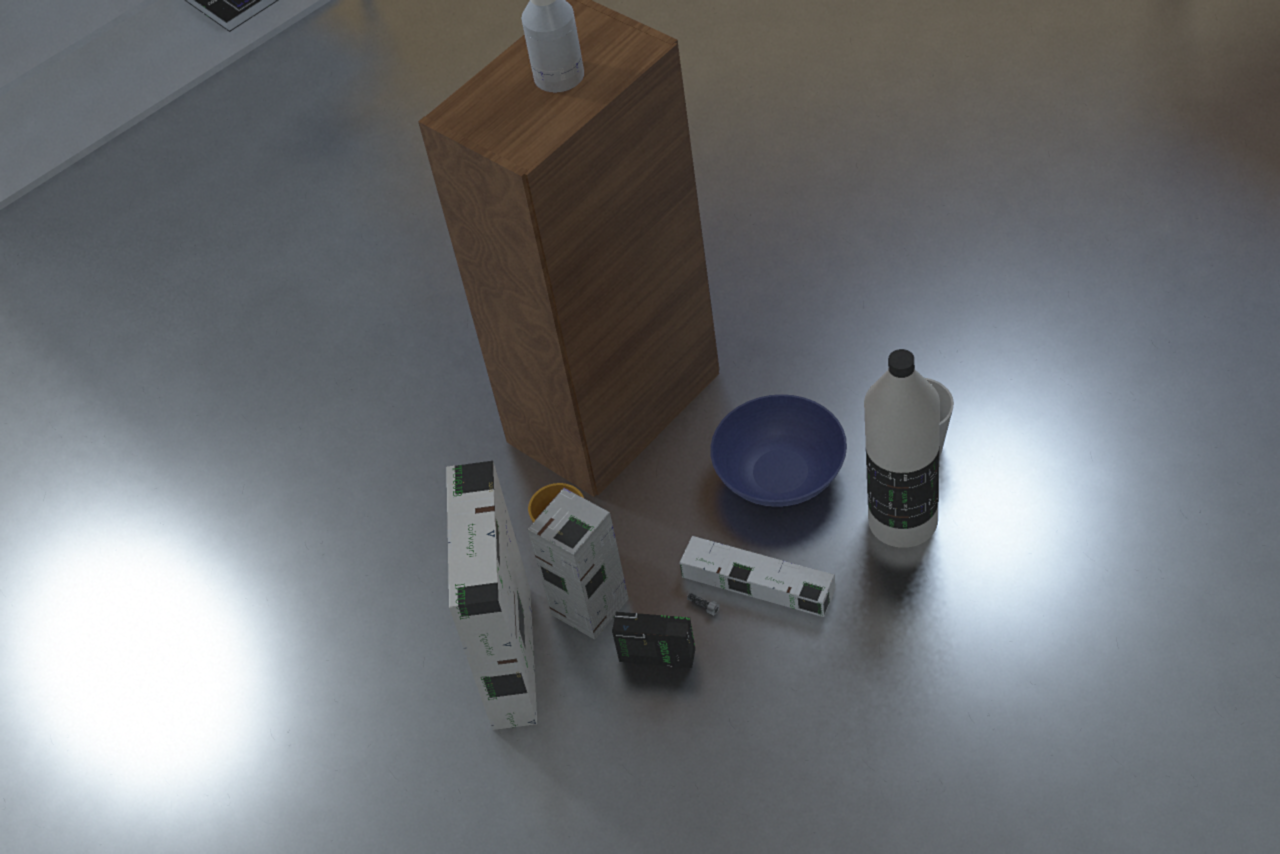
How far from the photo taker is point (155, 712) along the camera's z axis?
2324 millimetres

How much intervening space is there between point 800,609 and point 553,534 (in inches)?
13.11

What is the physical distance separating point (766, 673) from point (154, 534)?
33.36 inches

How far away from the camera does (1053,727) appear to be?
2170 mm

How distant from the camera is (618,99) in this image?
207.6 cm

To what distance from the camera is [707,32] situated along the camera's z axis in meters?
3.01

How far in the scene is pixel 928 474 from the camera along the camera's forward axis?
2248 mm

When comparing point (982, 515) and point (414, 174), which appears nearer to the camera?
point (982, 515)

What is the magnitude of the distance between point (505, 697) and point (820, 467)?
0.53 meters

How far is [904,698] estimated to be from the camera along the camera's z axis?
7.269 feet

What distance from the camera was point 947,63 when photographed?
2899mm

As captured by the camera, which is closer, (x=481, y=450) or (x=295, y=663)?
(x=295, y=663)

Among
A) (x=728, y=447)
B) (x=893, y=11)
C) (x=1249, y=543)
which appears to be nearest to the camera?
(x=1249, y=543)

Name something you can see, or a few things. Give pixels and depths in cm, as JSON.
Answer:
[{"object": "bottle", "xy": [902, 454], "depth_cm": 220.2}]

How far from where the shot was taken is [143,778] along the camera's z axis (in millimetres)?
2267

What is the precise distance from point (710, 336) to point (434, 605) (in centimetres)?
50.8

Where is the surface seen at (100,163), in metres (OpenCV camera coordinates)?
(-0.856, -0.418, 2.982)

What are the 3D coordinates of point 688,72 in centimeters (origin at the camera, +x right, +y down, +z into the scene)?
(7.6, -55.7, 295.6)
